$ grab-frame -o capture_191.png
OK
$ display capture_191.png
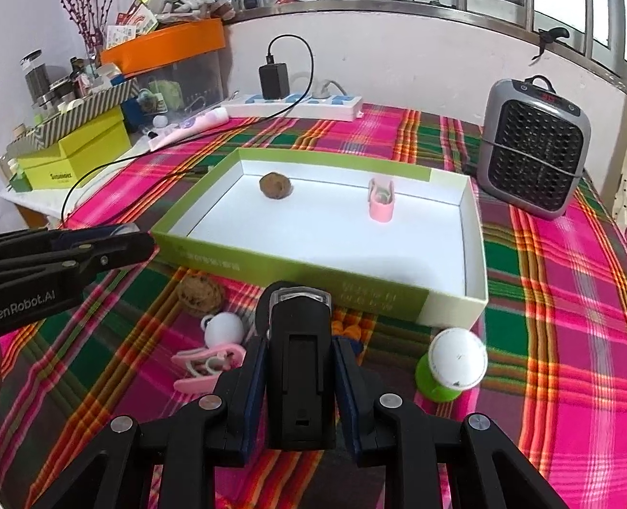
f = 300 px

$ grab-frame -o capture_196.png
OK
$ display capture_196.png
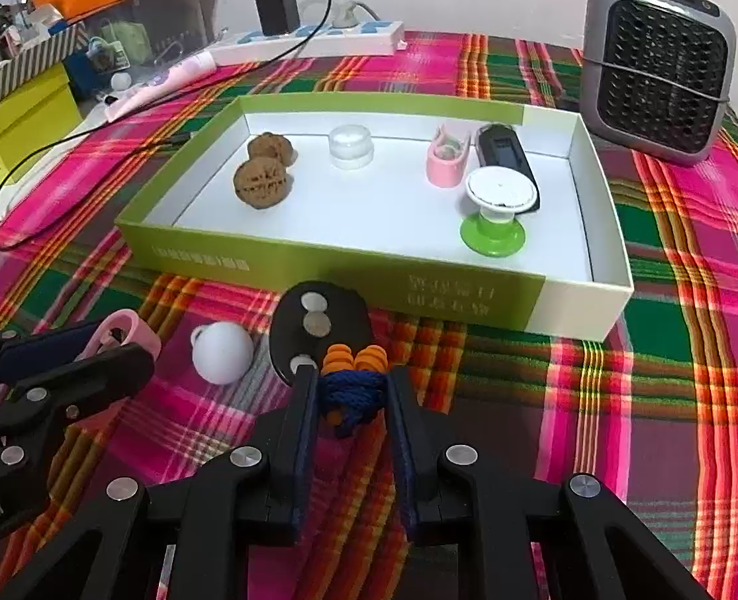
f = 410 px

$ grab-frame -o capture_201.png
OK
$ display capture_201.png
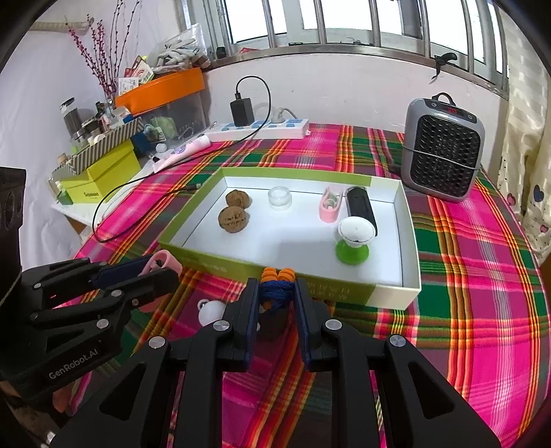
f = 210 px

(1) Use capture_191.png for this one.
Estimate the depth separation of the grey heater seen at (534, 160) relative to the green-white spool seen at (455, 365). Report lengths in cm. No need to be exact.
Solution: 9
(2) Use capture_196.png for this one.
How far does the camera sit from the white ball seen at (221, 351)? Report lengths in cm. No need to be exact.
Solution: 14
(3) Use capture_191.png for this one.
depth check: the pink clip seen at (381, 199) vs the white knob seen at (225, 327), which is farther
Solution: pink clip
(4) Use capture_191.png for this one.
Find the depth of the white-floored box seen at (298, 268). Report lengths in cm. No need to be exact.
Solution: 18
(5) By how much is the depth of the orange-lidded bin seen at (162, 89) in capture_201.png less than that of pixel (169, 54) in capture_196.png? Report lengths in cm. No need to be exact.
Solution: 10
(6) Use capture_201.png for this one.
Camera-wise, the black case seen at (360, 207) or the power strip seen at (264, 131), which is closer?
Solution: black case
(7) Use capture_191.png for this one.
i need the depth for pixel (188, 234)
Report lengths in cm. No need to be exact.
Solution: 25
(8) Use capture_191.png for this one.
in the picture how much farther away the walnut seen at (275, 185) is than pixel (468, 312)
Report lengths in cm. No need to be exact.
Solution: 12
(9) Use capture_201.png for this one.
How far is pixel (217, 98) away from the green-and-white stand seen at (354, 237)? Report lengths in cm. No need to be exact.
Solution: 63
